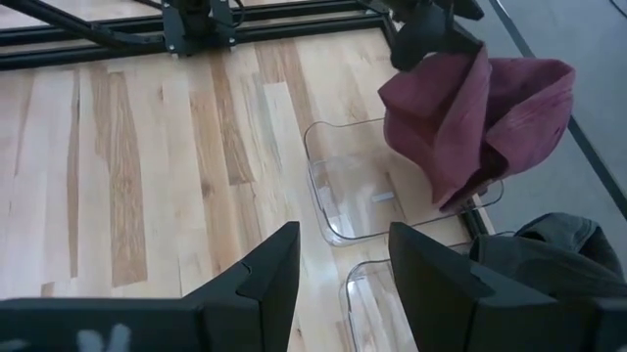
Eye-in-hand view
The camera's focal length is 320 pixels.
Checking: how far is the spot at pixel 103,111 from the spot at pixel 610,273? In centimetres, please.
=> Around 69.8 centimetres
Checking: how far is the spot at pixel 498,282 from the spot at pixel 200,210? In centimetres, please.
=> Around 46.7 centimetres
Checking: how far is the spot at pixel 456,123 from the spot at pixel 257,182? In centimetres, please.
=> Around 30.1 centimetres
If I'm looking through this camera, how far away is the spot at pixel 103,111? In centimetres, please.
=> Around 52.5 centimetres
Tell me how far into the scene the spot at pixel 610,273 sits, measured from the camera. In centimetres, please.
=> Around 29.3 centimetres
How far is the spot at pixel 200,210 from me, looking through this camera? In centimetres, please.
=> Around 48.1 centimetres
